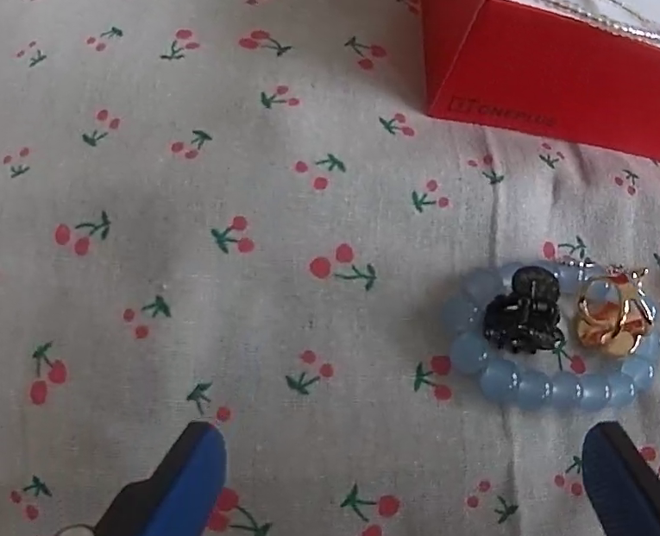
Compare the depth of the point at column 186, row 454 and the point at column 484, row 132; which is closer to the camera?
The closer one is the point at column 186, row 454.

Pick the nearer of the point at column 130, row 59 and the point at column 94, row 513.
The point at column 94, row 513 sits closer.

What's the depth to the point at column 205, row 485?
It's roughly 98 millimeters from the lens.

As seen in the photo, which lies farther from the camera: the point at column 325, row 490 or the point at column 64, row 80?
The point at column 64, row 80 is the farther one.

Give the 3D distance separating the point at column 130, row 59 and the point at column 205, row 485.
Looks like 140 millimeters.

